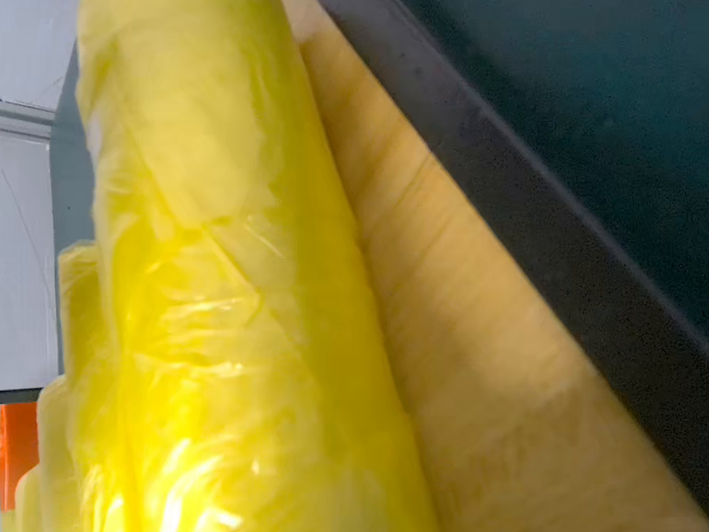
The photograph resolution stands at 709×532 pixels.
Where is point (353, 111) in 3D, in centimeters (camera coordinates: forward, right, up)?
(11.8, -0.1, 3.3)

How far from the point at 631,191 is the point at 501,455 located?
0.046 metres

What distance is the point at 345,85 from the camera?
0.397ft

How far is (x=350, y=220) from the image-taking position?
3.97 inches

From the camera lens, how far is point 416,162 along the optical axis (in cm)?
10.6

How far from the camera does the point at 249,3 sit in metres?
0.109

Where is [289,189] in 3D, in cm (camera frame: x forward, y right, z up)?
(9.1, -1.2, 1.3)

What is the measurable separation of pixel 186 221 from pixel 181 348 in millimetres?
22

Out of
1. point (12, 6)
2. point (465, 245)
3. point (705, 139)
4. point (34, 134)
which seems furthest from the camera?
point (34, 134)

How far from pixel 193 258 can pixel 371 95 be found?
57 mm

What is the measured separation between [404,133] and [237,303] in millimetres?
52

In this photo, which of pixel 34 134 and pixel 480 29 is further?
pixel 34 134

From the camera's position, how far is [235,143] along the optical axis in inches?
3.64

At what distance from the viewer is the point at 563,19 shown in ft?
0.289

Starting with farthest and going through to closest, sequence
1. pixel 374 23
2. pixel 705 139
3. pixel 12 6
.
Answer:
pixel 12 6 → pixel 374 23 → pixel 705 139

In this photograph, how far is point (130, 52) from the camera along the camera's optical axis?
10.0 centimetres

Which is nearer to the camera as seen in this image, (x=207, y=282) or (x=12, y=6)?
(x=207, y=282)

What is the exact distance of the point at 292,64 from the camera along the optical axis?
10.8 cm

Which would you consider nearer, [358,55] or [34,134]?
[358,55]

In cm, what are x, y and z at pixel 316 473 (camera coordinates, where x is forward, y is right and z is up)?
(7.2, -0.6, -3.0)

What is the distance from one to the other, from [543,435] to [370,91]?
7.7 centimetres

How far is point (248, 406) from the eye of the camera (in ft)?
0.245
